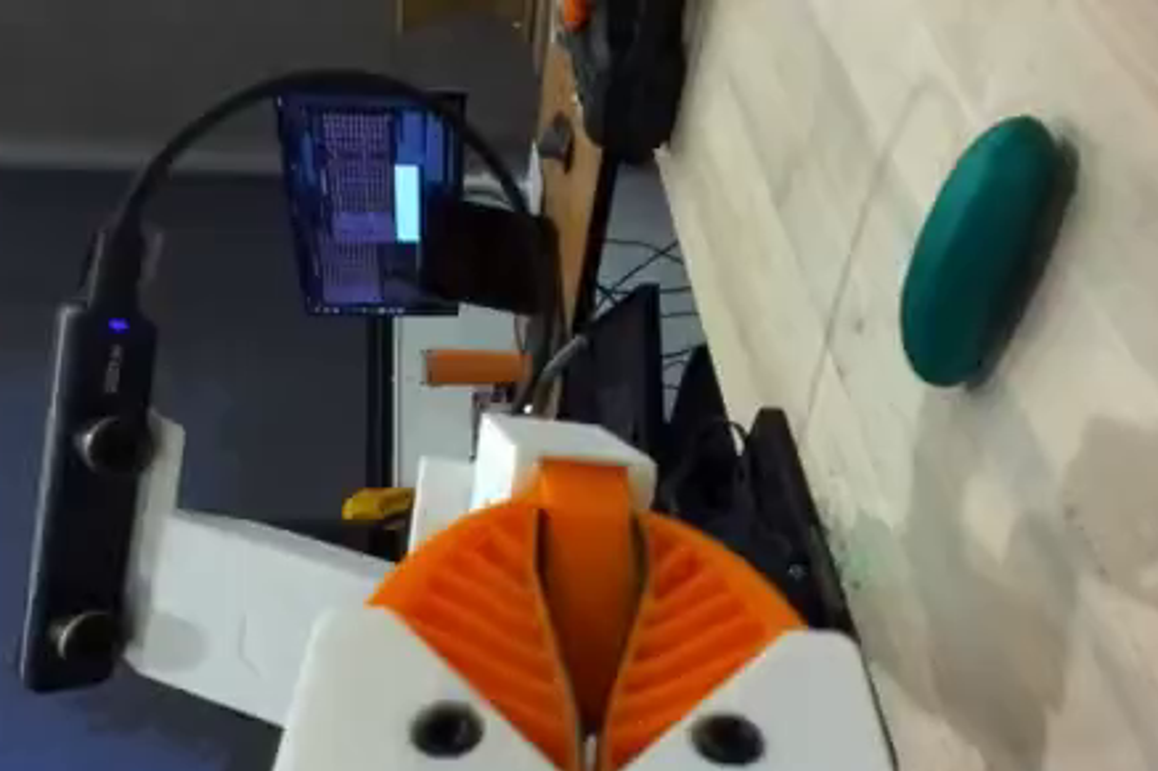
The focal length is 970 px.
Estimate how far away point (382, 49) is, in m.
1.953
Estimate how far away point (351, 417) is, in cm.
207.2
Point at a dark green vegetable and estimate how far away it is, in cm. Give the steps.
Position in the image: (984, 245)
Edge pixels: (921, 380), (1042, 124)
Span in pixels = √((1042 - 921)² + (380 - 124)²) = 283 px
Actual span ≈ 8.7 cm
Depth = focal length × actual span / span in pixels = 970 × 8.7 / 283 = 29.8 cm
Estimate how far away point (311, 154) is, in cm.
159.9
